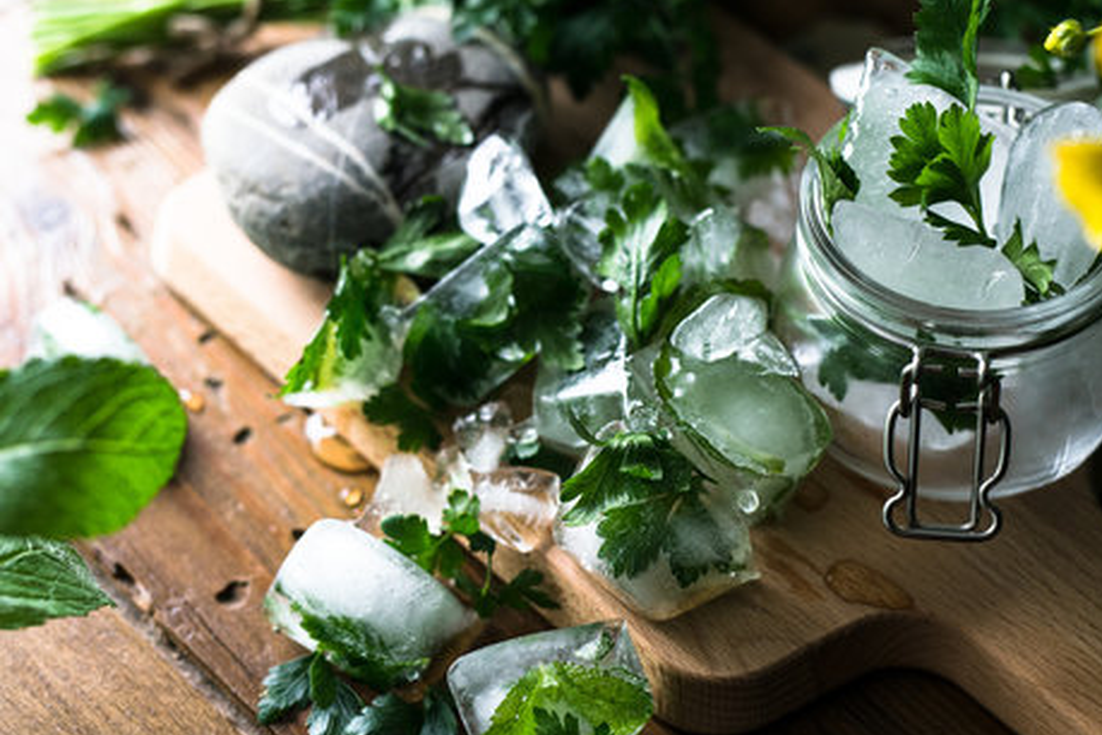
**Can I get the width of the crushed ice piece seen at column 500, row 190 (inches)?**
Approximately 1.1 inches.

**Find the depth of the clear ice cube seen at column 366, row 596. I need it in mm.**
Approximately 563 millimetres.

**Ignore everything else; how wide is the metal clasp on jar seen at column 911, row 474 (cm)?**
Approximately 3.0 centimetres.

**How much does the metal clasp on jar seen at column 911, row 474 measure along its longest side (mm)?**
Approximately 44 millimetres.

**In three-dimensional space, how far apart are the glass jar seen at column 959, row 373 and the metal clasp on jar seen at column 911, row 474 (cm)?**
Approximately 2.7 centimetres.

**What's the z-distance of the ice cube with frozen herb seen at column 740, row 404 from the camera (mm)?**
Approximately 555 millimetres.

